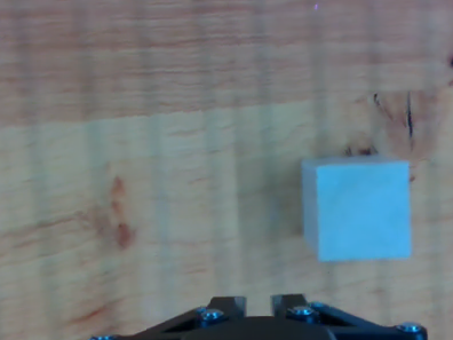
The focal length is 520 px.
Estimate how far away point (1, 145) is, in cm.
35.4
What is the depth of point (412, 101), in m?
0.377
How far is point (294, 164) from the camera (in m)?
0.374
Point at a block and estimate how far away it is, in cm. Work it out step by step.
Pixel: (356, 211)
Endpoints: (304, 210), (409, 206)
Size in the image = √((409 - 304)² + (210 - 206)²) = 105 px
Physical size ≈ 6.9 cm
Distance = focal length × physical size / size in the image = 520 × 6.9 / 105 = 34.2 cm
